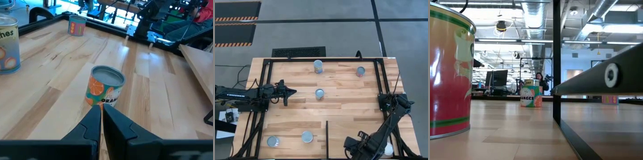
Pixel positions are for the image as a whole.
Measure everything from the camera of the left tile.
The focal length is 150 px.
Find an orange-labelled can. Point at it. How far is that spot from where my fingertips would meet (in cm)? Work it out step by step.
Where the fingertips would meet: at (100, 110), depth ~ 11.0 cm
Orange-labelled can: at (105, 90), depth ~ 25.1 cm
Ahead = object depth - fingertip depth = 25.1 - 11.0 = 14.1 cm
Right of the fingertips ~ 2.0 cm
Down from the fingertips ~ -1.0 cm
Total distance = sqrt(ahead**2 + right**2 + down**2) = sqrt(14.1**2 + 2.0**2 + (-1.0)**2) = 14.3 cm
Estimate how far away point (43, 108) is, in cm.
25.4
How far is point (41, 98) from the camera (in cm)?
27.1
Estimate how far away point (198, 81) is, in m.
0.465
